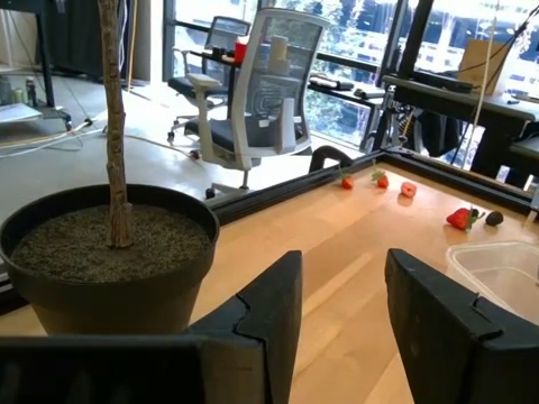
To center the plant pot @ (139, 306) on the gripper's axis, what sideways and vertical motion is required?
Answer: It's 10.7 centimetres left and 6.9 centimetres down.
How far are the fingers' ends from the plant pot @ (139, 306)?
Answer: 14.9 centimetres in a straight line.
